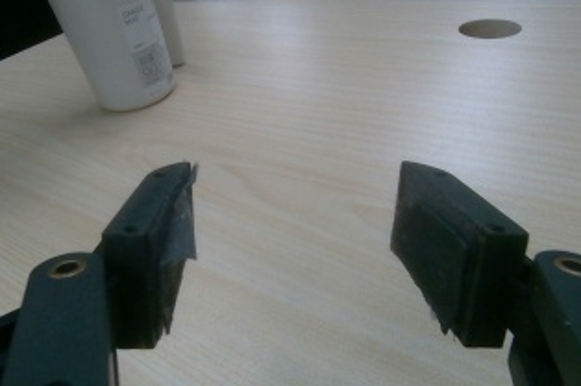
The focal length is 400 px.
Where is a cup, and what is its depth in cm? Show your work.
Location: (108, 17)
Opposite edges: (77, 54), (160, 27)
Apparent size = √((160 - 77)² + (54 - 27)²) = 87 px
Real size ≈ 6.9 cm
Depth = focal length · real size / apparent size = 400 · 6.9 / 87 = 31.7 cm
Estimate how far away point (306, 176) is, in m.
0.230
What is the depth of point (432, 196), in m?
0.085
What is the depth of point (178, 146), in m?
0.280
